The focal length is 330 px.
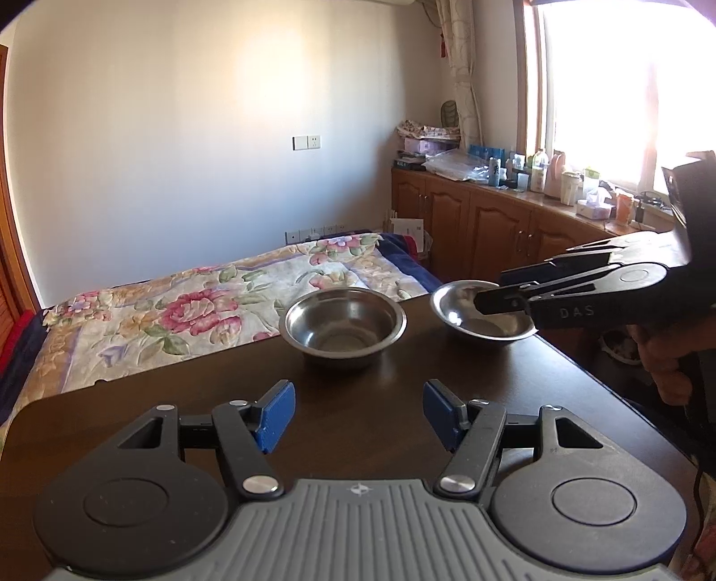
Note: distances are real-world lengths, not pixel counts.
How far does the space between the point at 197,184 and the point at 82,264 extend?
887 millimetres

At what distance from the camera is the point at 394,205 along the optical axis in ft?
7.229

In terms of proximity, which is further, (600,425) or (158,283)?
(158,283)

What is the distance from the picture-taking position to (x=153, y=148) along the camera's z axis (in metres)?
1.424

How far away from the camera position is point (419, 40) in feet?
5.590

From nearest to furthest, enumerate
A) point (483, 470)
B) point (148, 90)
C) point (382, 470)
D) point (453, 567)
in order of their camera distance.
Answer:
point (453, 567) → point (483, 470) → point (382, 470) → point (148, 90)

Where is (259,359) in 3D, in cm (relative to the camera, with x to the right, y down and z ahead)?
(-11.2, 5.5, 35.1)

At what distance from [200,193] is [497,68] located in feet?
6.210

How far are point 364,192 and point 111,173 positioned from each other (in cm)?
161.8

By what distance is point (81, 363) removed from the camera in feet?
2.185

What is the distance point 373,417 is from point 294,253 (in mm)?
1090

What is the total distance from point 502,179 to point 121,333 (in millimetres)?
1764

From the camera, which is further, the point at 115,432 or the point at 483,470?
the point at 115,432

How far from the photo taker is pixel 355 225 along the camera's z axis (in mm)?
2205

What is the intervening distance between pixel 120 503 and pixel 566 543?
0.082 m

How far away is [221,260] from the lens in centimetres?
190.9

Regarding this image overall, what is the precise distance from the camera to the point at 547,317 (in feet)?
0.550

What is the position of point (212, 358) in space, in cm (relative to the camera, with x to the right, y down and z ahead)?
(-16.9, 5.6, 34.9)

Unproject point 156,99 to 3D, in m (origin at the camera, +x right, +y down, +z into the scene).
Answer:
(-1.124, -1.155, 1.291)

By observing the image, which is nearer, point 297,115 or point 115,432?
point 115,432

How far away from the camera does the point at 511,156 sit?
62.66 inches

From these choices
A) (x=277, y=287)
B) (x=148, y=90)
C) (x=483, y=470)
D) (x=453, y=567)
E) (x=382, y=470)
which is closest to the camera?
(x=453, y=567)

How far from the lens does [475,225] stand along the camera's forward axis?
1.568m
